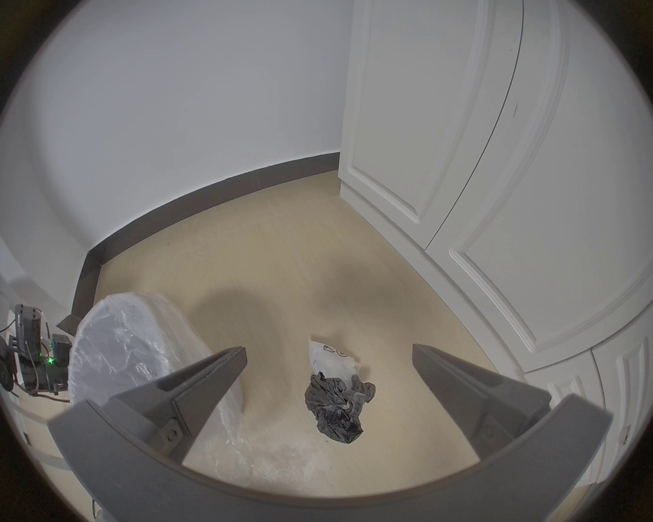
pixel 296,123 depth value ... 0.551 m
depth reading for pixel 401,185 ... 0.387 m
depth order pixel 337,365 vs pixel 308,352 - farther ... pixel 308,352
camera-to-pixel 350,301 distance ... 0.419 m
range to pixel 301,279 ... 0.447 m
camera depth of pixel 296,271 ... 0.461 m
